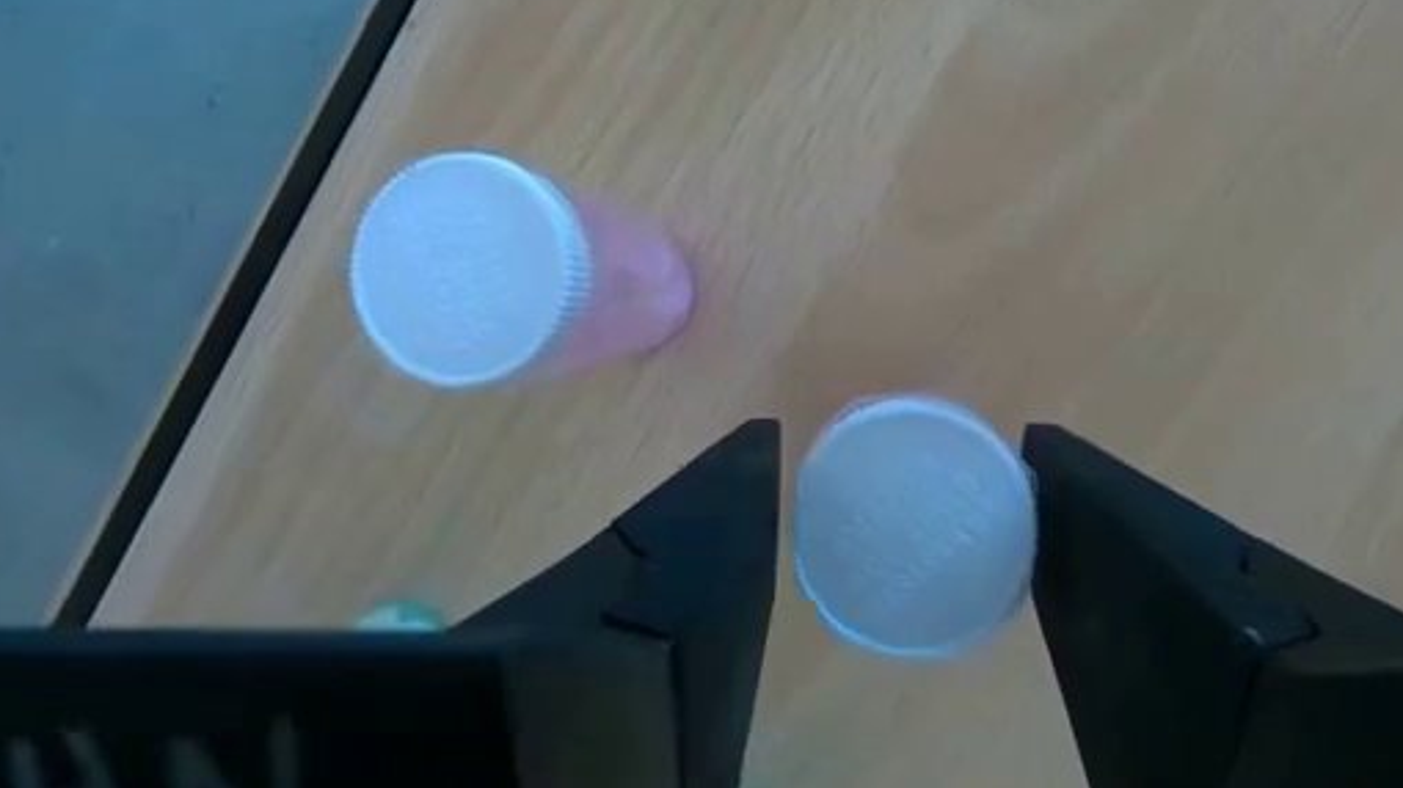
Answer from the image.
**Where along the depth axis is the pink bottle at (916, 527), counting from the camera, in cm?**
9.0 cm.

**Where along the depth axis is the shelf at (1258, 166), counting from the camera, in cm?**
14.7 cm.

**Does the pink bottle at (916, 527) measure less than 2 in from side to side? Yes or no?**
Yes

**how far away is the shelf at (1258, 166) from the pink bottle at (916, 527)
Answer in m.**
About 0.096 m.

